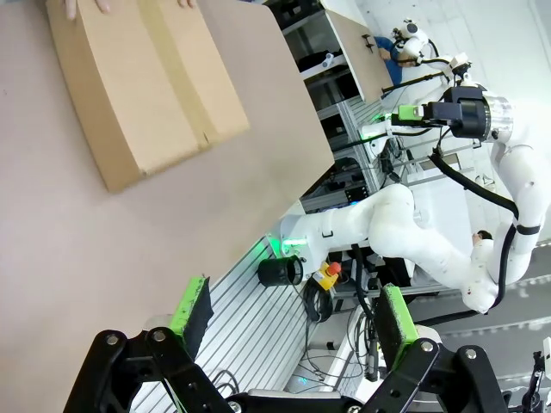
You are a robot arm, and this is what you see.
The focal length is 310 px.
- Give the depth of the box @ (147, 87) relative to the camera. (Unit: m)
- Roughly 0.380 metres
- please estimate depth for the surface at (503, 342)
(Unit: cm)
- Roughly 212.3 centimetres
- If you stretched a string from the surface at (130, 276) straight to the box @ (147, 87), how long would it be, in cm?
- Roughly 27.3 centimetres
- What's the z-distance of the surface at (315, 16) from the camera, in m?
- Roughly 2.274 metres
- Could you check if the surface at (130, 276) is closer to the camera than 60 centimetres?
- Yes
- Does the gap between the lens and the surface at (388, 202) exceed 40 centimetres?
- Yes
